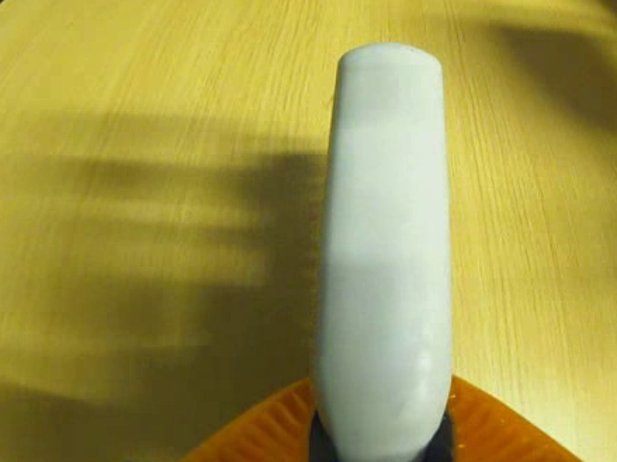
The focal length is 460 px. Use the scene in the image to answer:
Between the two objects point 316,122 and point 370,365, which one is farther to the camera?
point 316,122

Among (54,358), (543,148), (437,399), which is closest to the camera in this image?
(437,399)

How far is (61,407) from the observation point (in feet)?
0.57

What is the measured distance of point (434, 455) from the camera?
0.310ft

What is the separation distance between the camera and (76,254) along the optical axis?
21.0cm

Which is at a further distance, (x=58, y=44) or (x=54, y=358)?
(x=58, y=44)

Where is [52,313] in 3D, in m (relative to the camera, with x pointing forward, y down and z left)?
(0.195, 0.050, 0.128)

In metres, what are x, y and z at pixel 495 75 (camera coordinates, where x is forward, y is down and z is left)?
(0.283, -0.126, -0.133)

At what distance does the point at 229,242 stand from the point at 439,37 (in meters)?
0.23

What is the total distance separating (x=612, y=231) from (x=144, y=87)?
311 mm

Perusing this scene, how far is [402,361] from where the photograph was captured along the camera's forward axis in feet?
0.35

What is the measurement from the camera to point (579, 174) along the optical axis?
24.6 centimetres

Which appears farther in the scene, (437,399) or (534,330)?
(534,330)

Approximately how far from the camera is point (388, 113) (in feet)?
0.42

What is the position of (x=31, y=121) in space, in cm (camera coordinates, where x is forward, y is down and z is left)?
(24.6, -7.2, 18.4)

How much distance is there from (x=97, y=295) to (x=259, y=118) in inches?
5.65

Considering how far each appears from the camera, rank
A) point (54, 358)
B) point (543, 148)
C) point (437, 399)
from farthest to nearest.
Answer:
point (543, 148) > point (54, 358) > point (437, 399)

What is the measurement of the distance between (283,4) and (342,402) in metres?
0.32

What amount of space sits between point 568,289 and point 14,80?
1.289ft

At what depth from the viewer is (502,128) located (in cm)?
26.1

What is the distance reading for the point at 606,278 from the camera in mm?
214

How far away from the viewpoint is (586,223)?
0.23m
